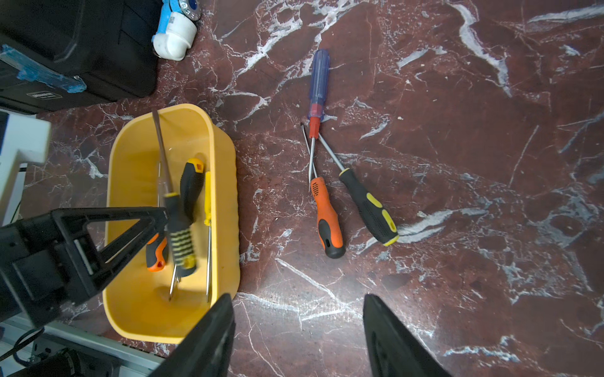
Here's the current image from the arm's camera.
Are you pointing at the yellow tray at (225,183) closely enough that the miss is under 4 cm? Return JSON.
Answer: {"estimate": false}
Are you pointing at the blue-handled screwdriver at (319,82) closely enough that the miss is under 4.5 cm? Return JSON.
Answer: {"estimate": false}
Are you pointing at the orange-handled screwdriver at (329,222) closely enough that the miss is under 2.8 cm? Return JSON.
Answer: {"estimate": false}
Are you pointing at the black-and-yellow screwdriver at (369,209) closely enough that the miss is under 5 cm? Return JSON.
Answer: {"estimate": false}
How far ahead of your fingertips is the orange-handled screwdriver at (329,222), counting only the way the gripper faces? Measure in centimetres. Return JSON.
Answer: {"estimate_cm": 12.2}
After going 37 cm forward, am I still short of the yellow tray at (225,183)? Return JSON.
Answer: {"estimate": false}
